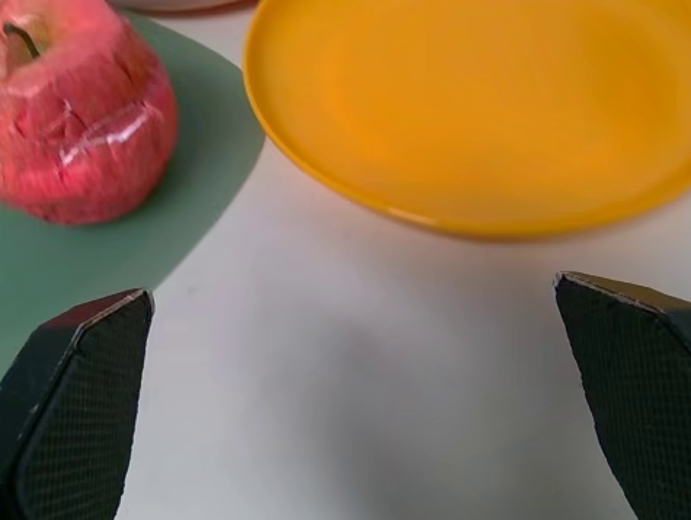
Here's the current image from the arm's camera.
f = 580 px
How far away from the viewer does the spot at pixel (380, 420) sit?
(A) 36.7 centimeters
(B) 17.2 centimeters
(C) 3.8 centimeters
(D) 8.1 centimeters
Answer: (B)
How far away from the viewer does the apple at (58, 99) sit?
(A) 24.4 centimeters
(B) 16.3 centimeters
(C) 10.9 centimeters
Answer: (B)
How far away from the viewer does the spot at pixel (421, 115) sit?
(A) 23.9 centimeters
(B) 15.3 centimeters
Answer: (A)
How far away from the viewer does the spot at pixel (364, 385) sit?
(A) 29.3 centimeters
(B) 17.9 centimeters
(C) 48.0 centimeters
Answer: (B)
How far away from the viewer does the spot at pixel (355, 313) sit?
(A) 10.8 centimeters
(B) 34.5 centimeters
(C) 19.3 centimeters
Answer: (C)
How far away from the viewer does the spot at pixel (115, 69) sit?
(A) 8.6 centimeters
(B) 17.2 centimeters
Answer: (B)
